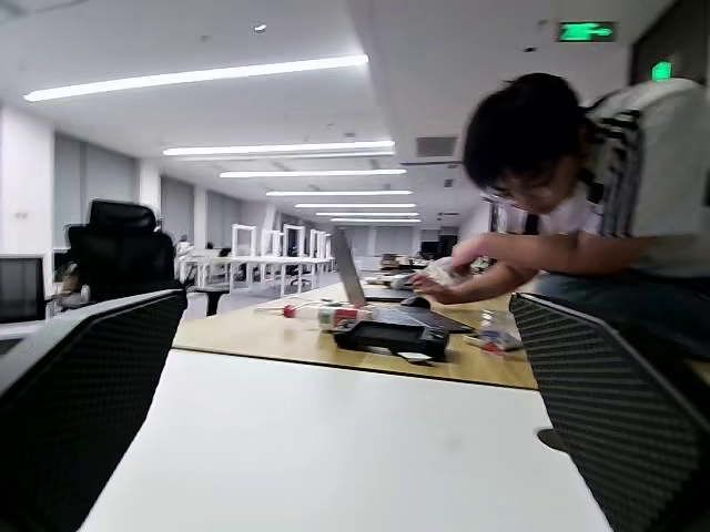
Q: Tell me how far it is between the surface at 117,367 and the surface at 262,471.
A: I get 24.1 cm.
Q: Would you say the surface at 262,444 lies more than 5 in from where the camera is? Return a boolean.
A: true
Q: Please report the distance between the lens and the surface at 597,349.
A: It's 6.1 cm away.
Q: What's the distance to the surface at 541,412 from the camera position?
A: The camera is 37.2 cm from the surface at 541,412.
